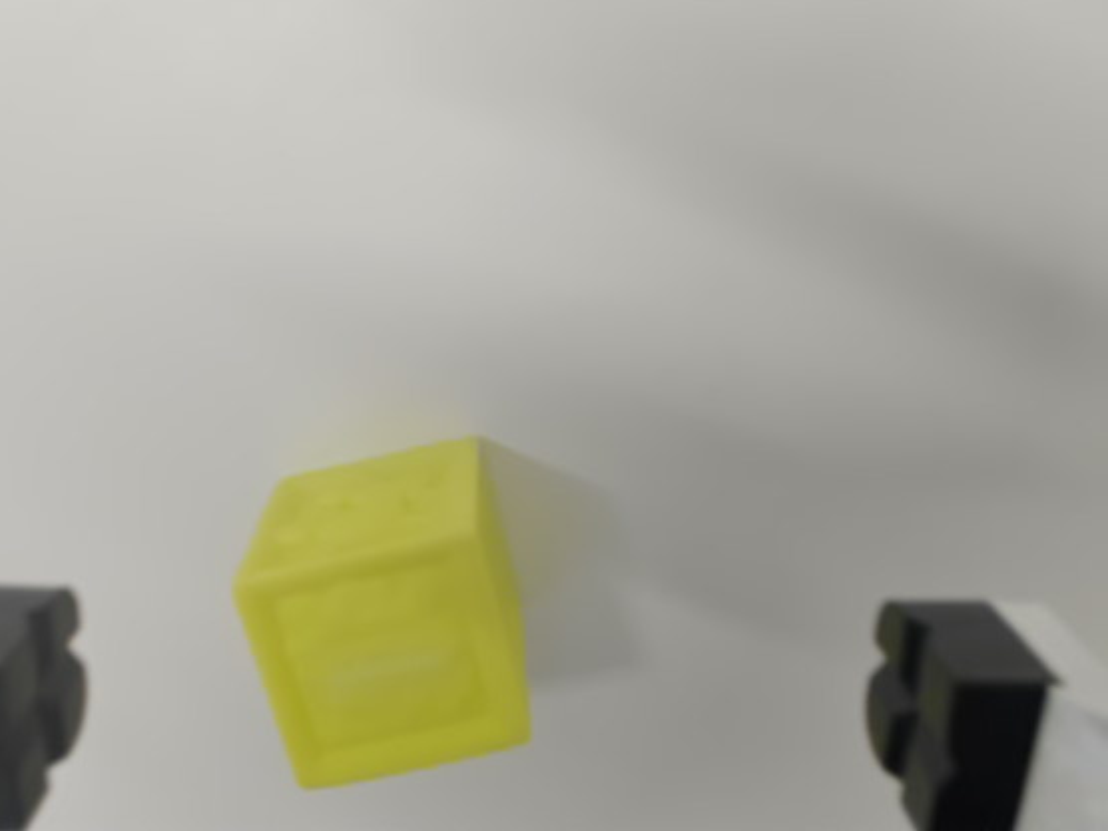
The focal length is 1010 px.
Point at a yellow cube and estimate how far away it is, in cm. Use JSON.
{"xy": [375, 582], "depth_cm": 21.8}
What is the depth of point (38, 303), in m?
0.250
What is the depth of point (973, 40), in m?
0.235
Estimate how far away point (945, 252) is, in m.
0.249
